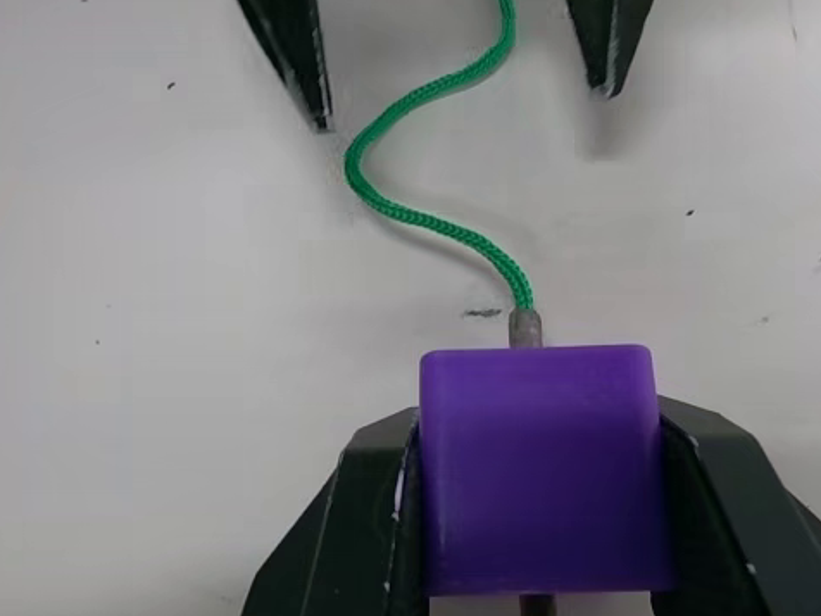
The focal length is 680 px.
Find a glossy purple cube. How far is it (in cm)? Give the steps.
Pixel: (542, 466)
Opposite edges: (540, 349), (549, 592)
Size in pixels = sqrt((549 - 540)^2 + (592 - 349)^2) = 243 px
Real size ≈ 2.9 cm
Distance from the camera = focal length * real size / size in pixels = 680 * 2.9 / 243 = 8.1 cm
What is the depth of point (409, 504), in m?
0.074
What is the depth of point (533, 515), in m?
0.076
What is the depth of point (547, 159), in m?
0.117
